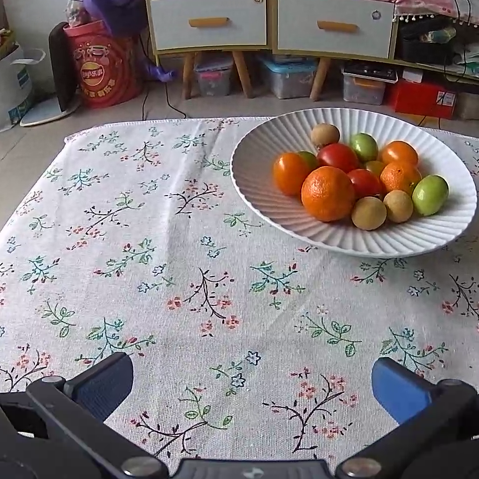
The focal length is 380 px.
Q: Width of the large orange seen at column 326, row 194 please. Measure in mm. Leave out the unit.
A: 40
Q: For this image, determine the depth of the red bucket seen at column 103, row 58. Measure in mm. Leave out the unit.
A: 1065
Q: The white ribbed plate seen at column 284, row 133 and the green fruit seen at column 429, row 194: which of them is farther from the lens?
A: white ribbed plate
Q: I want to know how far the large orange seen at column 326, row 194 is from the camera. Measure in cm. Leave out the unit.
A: 25.4
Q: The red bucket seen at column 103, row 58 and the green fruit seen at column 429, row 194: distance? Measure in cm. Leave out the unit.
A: 123.8
